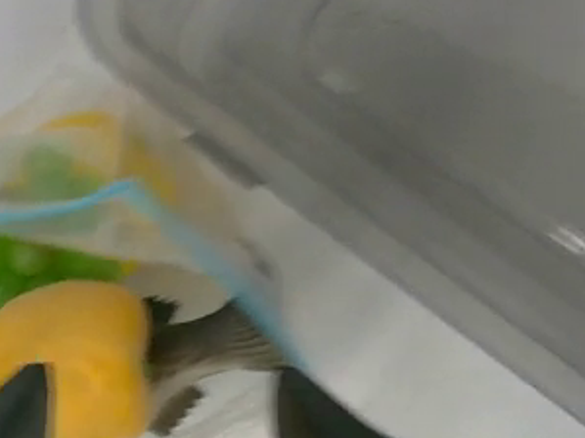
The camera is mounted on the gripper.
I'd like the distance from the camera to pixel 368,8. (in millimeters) 394 mm
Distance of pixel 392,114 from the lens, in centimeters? 38.5 cm
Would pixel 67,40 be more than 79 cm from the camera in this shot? no
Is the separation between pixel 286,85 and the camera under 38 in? yes
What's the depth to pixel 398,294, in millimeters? 374 mm
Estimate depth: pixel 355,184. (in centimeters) 38.2 cm
